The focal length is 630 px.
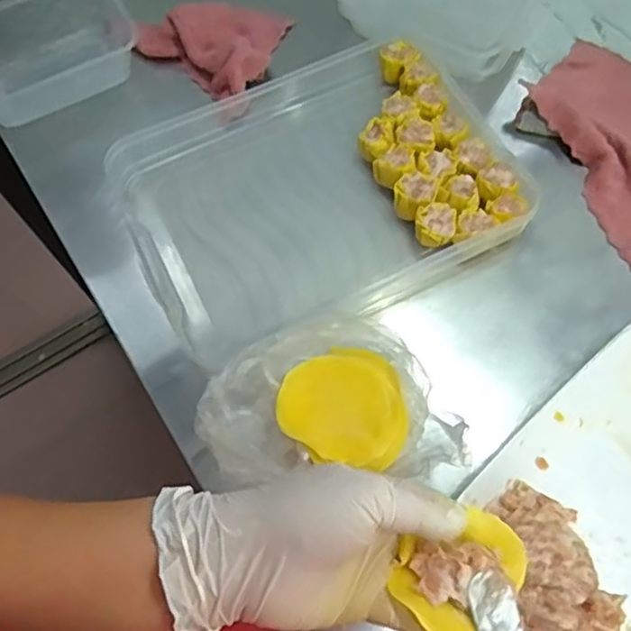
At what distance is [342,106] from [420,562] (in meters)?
0.423

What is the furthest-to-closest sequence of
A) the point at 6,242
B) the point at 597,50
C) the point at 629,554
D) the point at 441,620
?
1. the point at 6,242
2. the point at 597,50
3. the point at 629,554
4. the point at 441,620

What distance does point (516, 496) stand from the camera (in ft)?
1.428

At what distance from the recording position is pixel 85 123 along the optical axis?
0.622 m

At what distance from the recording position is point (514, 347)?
0.510 meters

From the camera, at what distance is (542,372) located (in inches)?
19.70

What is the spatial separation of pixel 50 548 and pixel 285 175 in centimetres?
38.3

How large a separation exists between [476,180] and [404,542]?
0.323m

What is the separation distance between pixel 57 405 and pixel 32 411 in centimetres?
5.5

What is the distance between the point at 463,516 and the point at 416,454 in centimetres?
11.5

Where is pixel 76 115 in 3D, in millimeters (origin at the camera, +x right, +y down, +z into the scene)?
(-234, -195, 619)

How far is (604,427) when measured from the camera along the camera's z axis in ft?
1.537

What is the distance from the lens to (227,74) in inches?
23.01

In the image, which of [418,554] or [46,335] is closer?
[418,554]

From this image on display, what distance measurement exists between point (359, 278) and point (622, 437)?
0.233 meters

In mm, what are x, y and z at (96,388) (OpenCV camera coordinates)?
(-474, 157, 1370)

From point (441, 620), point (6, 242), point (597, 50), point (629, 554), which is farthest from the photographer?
point (6, 242)

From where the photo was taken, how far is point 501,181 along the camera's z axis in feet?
1.736

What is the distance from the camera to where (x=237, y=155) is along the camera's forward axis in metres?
0.576

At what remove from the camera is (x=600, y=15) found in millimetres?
669

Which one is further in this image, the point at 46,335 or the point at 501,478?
the point at 46,335

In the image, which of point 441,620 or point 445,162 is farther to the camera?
point 445,162

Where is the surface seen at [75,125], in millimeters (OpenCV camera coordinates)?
(-236, -187, 622)
